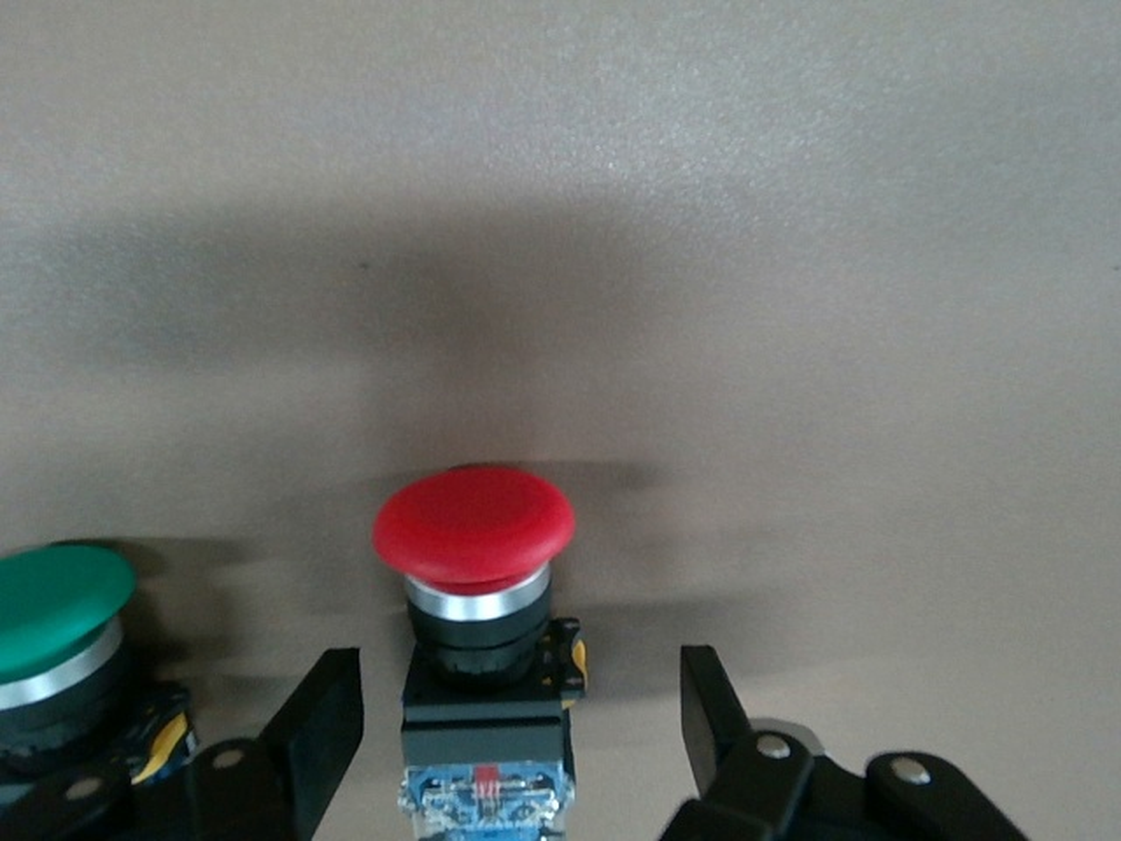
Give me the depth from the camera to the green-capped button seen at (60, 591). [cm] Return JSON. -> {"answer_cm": 14.0}
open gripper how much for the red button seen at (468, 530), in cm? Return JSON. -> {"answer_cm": 3.9}
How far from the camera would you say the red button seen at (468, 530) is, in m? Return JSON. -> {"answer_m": 0.131}
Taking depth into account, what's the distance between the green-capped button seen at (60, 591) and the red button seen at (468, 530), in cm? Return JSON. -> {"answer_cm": 8.8}
